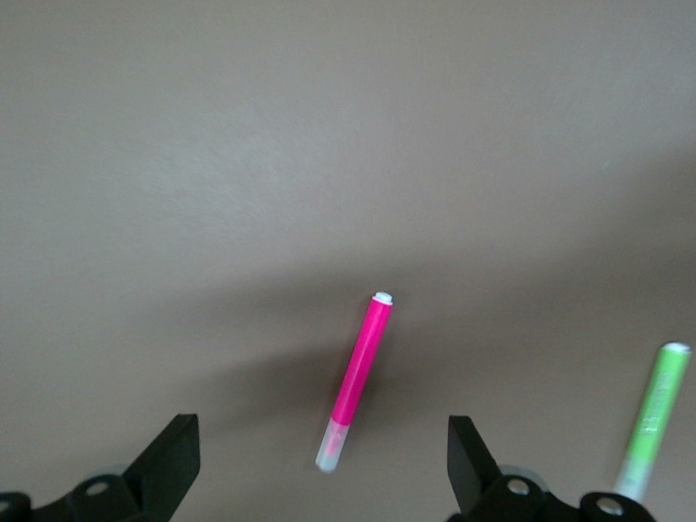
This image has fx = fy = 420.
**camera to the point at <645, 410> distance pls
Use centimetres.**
~33.8 cm.

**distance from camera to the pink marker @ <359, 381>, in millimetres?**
~286 mm.

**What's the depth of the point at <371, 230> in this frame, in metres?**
~0.291 m.

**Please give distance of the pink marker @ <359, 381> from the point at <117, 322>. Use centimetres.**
~16.4 cm.

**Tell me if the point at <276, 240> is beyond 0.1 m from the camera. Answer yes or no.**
Yes.

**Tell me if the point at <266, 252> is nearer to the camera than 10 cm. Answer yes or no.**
No.

